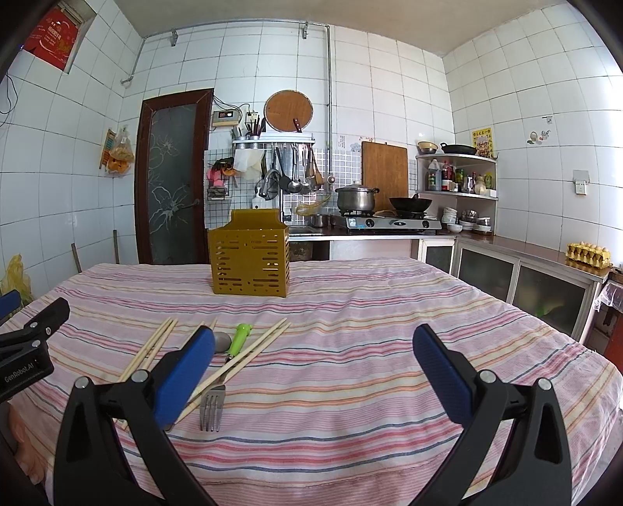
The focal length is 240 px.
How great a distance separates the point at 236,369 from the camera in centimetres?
23.2

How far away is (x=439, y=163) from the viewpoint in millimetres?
1774

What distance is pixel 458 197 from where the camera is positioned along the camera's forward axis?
1.98 metres

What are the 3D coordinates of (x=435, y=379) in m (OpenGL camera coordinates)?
(0.050, -0.051, -0.079)

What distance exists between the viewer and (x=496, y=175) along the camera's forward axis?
1.50 meters

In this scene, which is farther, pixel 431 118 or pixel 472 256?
pixel 431 118

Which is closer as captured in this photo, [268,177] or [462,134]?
[268,177]

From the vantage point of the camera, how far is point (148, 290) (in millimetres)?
431

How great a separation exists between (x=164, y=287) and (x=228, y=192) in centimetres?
131.2

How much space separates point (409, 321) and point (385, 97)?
2.11 metres

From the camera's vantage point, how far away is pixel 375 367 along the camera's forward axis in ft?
0.79

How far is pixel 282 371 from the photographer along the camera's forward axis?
0.24 m

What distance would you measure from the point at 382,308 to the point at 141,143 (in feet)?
6.81

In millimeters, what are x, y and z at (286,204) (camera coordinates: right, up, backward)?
(-187, 368, -1691)

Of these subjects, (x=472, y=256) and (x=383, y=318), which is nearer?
(x=383, y=318)

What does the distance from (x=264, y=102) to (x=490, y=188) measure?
194.6 centimetres

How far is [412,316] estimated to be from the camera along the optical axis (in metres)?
0.35
